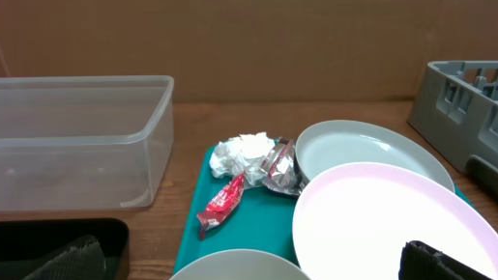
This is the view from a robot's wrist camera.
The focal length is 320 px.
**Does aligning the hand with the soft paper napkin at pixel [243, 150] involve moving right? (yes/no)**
no

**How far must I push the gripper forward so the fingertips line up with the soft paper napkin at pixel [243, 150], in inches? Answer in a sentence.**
The gripper's remaining advance to be level with the soft paper napkin at pixel [243, 150] is 10.3 inches.

